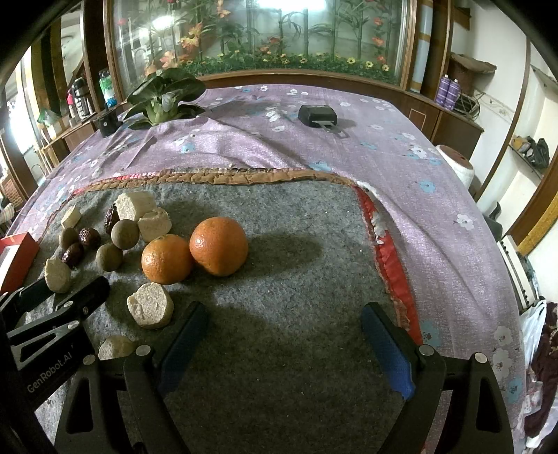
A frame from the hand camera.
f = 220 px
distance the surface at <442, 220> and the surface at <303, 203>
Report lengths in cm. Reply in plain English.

roughly 14.0 centimeters

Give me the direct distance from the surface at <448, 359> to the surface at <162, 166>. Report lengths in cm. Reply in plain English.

28.8 centimeters

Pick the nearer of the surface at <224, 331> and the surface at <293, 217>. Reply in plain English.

The surface at <224, 331> is nearer the lens.

